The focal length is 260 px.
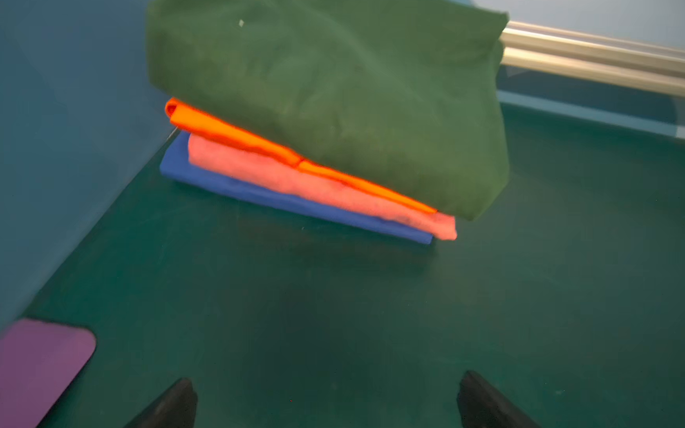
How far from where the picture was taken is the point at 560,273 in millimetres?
238

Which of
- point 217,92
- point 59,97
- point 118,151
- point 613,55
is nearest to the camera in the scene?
point 217,92

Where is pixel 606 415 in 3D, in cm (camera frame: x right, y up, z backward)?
(17.6, -12.6, -18.5)

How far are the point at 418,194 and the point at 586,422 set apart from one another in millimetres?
177

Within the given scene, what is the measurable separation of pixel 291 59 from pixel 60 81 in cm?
18.1

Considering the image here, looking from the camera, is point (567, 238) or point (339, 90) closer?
point (339, 90)

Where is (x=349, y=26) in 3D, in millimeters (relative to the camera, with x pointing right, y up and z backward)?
(5, 143, -217)

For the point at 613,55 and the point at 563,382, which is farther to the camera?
the point at 613,55

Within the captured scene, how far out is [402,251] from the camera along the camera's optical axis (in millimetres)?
231

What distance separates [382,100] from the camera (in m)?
0.180

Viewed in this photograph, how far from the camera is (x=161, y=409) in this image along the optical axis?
0.231 ft

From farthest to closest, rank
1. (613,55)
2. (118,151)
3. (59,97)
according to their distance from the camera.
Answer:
(613,55) > (118,151) > (59,97)

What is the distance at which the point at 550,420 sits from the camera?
0.179m

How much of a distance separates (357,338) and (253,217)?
12.9cm

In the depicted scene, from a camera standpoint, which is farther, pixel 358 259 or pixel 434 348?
pixel 358 259

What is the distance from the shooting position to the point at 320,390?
171mm

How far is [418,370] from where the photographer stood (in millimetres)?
184

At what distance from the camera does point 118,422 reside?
148 millimetres

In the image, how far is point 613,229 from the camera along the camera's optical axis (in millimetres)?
272

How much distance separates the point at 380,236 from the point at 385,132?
0.093 metres

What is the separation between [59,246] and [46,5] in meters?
0.165

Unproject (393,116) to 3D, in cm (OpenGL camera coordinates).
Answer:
(3.3, 6.0, -17.8)

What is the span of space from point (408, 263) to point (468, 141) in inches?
3.92
